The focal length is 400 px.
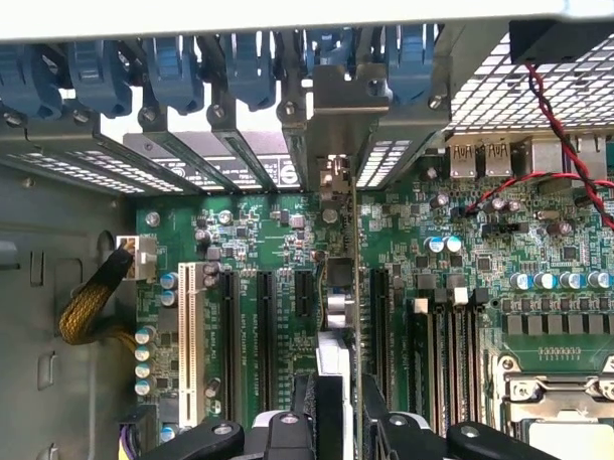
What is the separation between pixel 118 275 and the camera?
0.548 ft

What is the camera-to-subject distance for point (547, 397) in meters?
0.20

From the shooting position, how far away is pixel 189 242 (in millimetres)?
223

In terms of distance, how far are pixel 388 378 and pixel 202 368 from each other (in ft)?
0.33

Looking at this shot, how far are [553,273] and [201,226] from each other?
194 mm

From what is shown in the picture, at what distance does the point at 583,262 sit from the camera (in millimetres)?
213

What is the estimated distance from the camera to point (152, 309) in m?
0.22

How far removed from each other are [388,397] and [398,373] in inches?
0.52

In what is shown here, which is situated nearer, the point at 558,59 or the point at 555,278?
the point at 558,59

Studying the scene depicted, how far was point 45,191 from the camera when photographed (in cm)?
16.3

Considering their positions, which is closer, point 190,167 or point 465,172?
point 190,167

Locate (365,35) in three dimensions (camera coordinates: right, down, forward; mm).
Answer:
(15, -51, 104)

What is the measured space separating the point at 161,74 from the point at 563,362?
23.3 centimetres

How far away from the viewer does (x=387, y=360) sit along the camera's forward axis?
8.31 inches

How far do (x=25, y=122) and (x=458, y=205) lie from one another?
0.640 feet

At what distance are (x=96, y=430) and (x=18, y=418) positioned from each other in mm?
55

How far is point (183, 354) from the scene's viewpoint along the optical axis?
206 millimetres

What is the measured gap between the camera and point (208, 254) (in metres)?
0.22

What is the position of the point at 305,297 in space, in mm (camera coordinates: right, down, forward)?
(-1, 36, 213)

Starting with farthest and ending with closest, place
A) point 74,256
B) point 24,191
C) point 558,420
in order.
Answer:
1. point 558,420
2. point 74,256
3. point 24,191

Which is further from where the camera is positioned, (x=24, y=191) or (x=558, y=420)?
(x=558, y=420)

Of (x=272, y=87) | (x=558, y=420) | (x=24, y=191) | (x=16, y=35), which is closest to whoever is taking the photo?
(x=16, y=35)

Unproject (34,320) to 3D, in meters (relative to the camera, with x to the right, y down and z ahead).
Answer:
(-0.109, 0.036, 0.155)
